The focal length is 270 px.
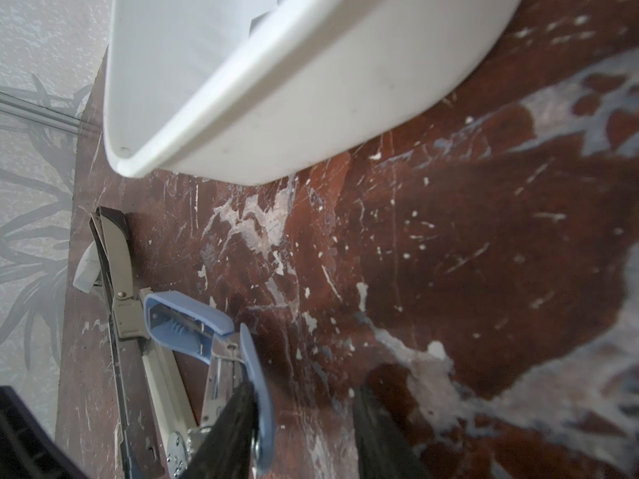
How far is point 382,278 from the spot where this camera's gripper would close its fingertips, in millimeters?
48

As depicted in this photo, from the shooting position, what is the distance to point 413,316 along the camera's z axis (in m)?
0.09

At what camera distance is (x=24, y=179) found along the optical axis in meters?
0.57

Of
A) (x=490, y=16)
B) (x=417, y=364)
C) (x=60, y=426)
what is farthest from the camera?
(x=60, y=426)

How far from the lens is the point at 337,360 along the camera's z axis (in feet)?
0.35

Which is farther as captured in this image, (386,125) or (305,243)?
(305,243)

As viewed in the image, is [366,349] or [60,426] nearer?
[366,349]

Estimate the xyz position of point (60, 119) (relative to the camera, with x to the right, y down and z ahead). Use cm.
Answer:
(-64.3, -27.9, 62.7)

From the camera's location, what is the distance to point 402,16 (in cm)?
5.2

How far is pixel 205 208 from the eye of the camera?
18.5cm

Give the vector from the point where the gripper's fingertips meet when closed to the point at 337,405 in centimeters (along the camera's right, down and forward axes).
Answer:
(1.4, 0.9, 1.1)

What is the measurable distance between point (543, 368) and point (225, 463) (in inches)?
3.12

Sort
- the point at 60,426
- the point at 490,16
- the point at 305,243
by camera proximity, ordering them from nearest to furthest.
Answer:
the point at 490,16
the point at 305,243
the point at 60,426

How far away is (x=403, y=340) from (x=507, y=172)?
56 mm

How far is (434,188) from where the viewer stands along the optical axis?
0.09 metres

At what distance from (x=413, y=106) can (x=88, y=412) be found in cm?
49.0

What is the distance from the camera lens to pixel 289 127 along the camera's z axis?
0.08 m

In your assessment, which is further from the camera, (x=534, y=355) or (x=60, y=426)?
(x=60, y=426)

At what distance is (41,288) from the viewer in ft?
1.81

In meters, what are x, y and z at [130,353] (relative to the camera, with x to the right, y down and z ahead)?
(-0.141, 0.080, 0.191)

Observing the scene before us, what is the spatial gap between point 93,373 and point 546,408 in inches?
18.18

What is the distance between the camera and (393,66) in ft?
0.21

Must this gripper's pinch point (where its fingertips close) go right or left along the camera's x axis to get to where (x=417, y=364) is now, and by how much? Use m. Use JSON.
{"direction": "right", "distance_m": 0.039}

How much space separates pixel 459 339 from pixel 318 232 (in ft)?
0.21

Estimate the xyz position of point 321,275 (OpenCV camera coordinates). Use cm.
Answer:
(0.0, 1.4, 11.6)

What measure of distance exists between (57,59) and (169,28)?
639 mm

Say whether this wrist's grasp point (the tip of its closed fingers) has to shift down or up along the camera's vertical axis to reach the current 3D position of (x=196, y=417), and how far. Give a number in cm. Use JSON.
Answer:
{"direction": "down", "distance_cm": 5.7}
